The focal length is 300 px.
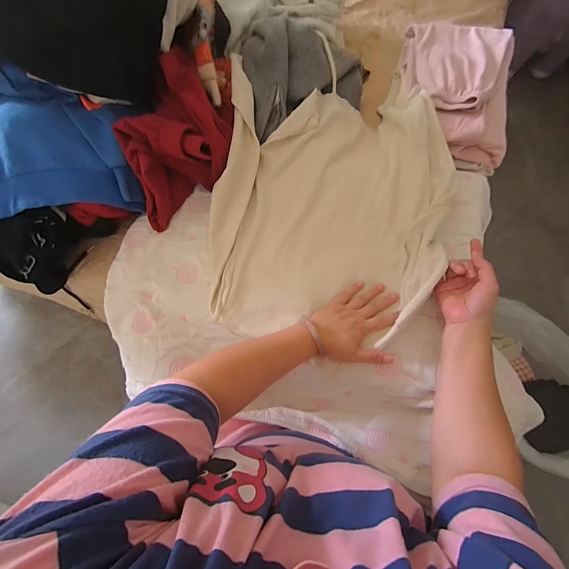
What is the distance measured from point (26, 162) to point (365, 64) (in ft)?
2.492

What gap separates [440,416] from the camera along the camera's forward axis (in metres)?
0.388

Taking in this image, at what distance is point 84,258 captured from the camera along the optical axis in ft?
1.828

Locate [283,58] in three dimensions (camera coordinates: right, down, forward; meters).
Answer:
(-0.002, -0.427, 0.564)

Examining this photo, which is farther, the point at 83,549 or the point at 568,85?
the point at 568,85

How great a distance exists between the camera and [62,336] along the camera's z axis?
0.979 metres

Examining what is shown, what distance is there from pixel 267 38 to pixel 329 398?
0.659m

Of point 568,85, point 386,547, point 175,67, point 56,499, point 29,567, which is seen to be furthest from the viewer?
point 568,85

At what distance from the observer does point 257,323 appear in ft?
1.631

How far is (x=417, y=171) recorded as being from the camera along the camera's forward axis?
0.562 meters

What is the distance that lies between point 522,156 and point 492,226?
29.0 cm

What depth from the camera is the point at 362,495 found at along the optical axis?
28.0 cm

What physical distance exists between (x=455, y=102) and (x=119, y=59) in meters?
0.598

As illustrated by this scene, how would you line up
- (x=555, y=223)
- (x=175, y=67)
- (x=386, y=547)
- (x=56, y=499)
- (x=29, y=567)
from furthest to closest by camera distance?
(x=555, y=223)
(x=175, y=67)
(x=386, y=547)
(x=56, y=499)
(x=29, y=567)

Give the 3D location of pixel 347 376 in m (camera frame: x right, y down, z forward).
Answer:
(0.104, 0.150, 0.490)

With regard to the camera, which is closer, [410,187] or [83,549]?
[83,549]

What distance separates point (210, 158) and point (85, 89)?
0.233 meters

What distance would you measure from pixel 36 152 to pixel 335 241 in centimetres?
50.1

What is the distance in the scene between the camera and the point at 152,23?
0.454m

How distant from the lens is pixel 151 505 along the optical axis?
0.205 meters

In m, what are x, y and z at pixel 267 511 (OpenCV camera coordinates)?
(-0.014, 0.184, 0.242)

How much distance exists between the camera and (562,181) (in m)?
1.069
